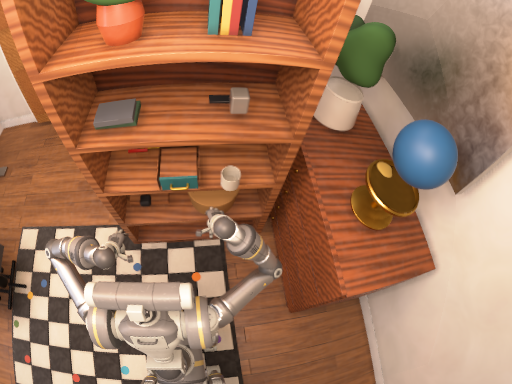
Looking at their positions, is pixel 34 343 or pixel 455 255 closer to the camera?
pixel 455 255

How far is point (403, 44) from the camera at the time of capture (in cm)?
119.9

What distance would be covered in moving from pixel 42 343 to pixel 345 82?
308.3cm

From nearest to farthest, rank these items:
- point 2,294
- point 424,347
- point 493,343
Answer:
point 493,343 < point 424,347 < point 2,294

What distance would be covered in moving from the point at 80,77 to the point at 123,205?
93.3 centimetres

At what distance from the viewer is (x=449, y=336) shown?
1.00 metres

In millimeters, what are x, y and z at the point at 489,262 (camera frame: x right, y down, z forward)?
(1131, 342, 830)

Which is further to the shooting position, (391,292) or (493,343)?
(391,292)

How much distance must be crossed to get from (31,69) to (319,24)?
0.99 m

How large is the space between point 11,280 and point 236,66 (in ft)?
8.31

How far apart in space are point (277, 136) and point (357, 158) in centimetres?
68.7

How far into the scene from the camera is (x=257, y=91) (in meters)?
1.23

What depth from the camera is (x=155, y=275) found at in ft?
5.95

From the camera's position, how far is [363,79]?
3.976ft

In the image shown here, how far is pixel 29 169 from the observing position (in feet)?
6.80

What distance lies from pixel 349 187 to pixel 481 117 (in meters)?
0.82

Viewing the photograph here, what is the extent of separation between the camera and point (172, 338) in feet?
2.35

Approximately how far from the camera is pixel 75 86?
2.742ft

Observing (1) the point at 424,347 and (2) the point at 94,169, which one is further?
(1) the point at 424,347

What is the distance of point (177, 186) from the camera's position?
127.4cm

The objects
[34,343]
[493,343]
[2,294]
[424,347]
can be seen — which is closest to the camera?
[493,343]

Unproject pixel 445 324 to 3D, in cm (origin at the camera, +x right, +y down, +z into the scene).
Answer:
(110.8, 77.5, 105.3)

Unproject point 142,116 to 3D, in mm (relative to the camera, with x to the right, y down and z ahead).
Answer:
(-511, -340, 1034)
